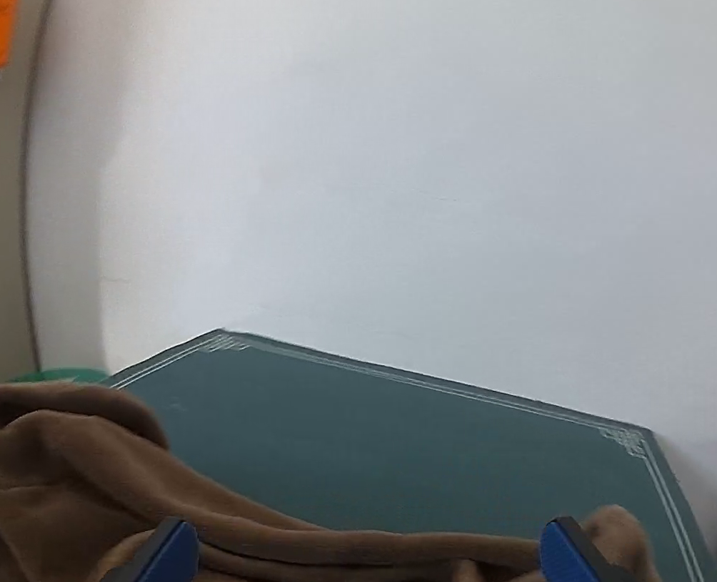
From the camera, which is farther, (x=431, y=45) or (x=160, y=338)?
(x=160, y=338)

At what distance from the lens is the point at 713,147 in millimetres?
500

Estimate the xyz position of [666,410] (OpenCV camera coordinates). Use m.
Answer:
(0.510, 0.169, 0.586)

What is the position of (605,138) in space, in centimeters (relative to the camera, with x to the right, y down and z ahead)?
(35.8, -24.8, 56.7)

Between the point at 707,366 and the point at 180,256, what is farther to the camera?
the point at 180,256

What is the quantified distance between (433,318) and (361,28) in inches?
19.47

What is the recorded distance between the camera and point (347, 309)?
73.0 centimetres

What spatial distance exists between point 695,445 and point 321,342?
2.254 ft

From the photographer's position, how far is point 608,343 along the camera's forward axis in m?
0.612

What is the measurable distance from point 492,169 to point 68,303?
96.9 cm

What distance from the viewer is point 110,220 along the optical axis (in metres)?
0.844

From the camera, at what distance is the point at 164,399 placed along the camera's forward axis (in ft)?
1.335

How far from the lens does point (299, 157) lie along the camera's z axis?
2.322 ft

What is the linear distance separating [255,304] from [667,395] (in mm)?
724

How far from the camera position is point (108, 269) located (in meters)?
0.869

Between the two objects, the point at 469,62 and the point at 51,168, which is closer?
the point at 469,62

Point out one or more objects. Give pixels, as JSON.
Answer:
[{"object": "dark green table cloth", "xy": [398, 421]}]

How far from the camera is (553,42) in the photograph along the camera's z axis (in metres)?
0.556
